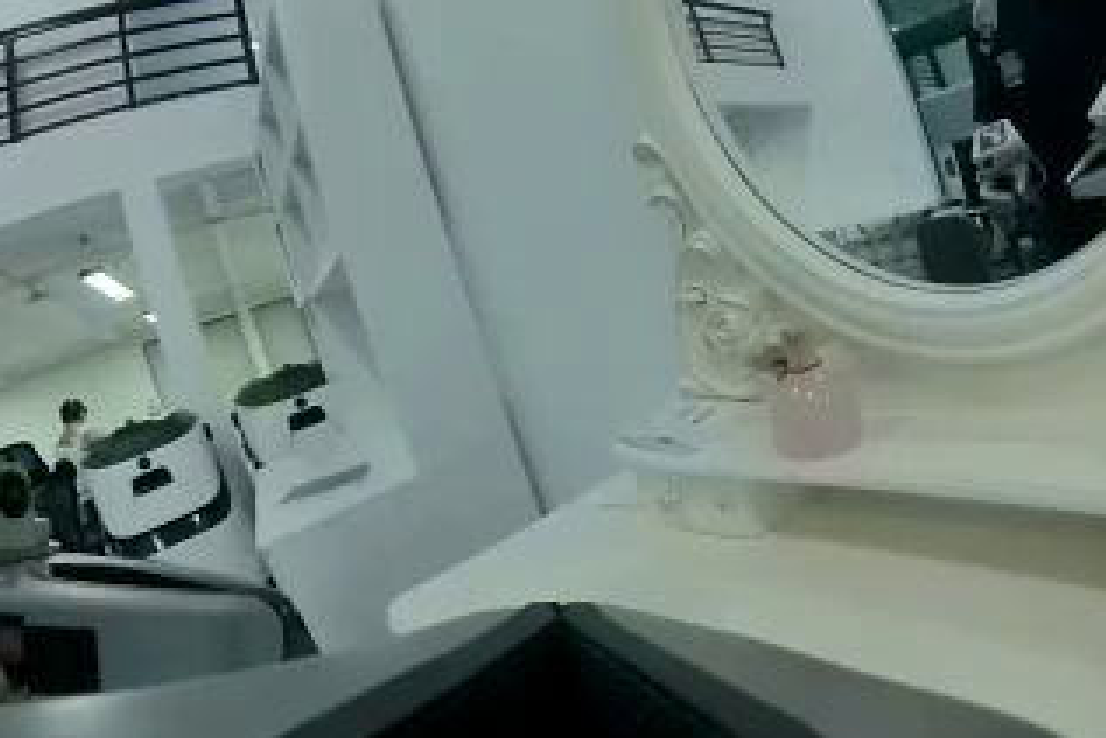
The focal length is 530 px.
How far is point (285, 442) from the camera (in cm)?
213.9
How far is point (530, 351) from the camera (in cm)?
103.9
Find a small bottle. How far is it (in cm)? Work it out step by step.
Location: (810, 396)
Edges: (768, 396), (859, 396)
Span in pixels = 859 − 768 = 91 px
Actual span ≈ 7.6 cm
Distance = focal length × actual span ÷ span in pixels = 530 × 7.6 ÷ 91 = 44.3 cm
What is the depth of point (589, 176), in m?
0.716
